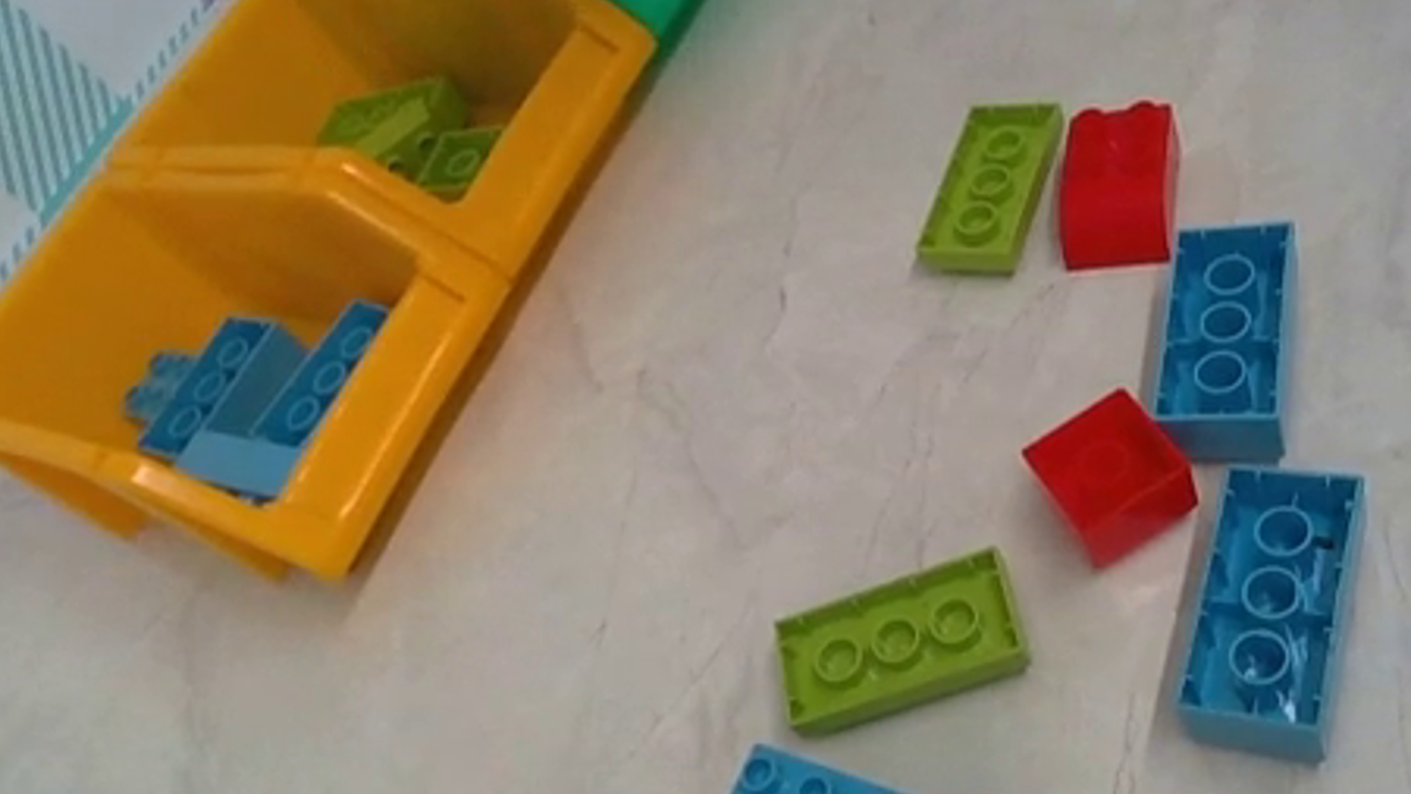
A grasp on the blue brick seen at <1221, 378> requires a jaw opening of about 3.3 cm.
Straight-line distance, the lime green brick seen at <929, 635> to the blue brick seen at <1221, 378>: 10.2 cm.
Taking its longest dimension, the lime green brick seen at <929, 635> measures about 6.4 cm.
